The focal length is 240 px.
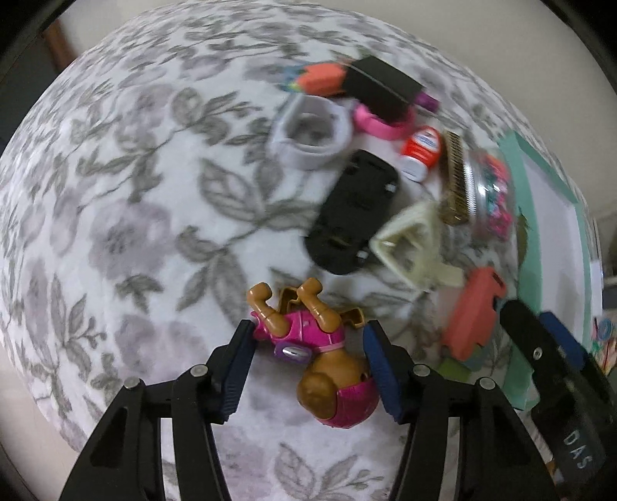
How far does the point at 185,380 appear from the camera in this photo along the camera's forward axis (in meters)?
0.068

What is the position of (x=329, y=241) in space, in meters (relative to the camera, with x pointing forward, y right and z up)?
(0.110, 0.010, 0.011)

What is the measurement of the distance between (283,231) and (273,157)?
0.174ft

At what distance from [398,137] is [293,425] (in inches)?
8.10

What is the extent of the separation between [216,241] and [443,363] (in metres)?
0.154

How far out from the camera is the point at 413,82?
0.399 feet

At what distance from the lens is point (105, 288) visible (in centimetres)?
10.9

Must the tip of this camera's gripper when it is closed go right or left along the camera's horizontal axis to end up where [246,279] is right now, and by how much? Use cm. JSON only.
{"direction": "left", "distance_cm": 3.2}

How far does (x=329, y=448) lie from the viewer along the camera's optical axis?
105mm

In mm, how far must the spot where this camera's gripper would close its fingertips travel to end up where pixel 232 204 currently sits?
83

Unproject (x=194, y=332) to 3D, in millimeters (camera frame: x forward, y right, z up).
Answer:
(112, -60, -36)

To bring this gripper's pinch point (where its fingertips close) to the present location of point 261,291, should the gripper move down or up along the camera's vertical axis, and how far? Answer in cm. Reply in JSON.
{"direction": "up", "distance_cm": 2.2}

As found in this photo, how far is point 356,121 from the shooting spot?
0.498 feet

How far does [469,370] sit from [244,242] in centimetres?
15.9

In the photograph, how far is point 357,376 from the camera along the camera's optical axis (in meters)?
0.094

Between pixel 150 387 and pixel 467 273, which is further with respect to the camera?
pixel 467 273

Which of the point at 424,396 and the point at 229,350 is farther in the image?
the point at 229,350

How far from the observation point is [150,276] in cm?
11.6

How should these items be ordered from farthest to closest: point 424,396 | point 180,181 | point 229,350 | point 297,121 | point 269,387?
point 297,121, point 180,181, point 269,387, point 229,350, point 424,396

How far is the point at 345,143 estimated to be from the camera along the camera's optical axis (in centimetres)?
13.2

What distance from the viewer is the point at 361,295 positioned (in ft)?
0.420

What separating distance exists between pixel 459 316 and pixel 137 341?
19.6 cm

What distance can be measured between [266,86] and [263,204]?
0.393 ft

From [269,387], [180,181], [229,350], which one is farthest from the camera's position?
[180,181]

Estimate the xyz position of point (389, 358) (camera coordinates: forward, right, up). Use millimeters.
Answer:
(82, 32, -36)

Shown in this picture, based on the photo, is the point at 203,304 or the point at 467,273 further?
the point at 467,273

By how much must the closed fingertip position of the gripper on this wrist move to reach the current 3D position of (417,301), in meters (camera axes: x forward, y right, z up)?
(0.001, 0.066, 0.013)
